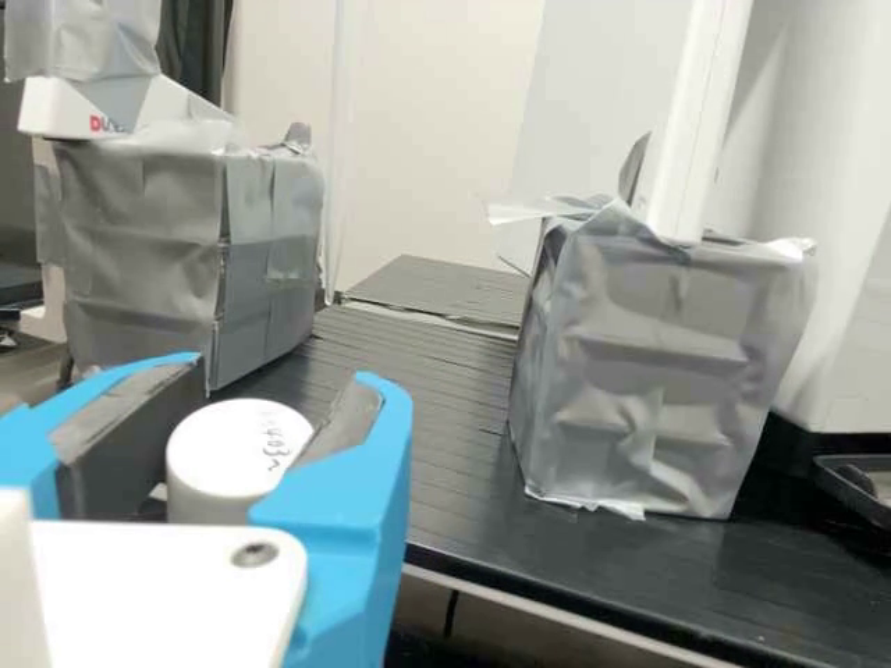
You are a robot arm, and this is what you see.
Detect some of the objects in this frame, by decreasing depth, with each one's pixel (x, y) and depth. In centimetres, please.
- gray tape-covered box: [166, 237], 27.5 cm
- gray tape-covered box: [81, 41], 25.9 cm
- black plastic tray: [849, 479], 24.3 cm
- gray tape-covered box: [648, 369], 23.6 cm

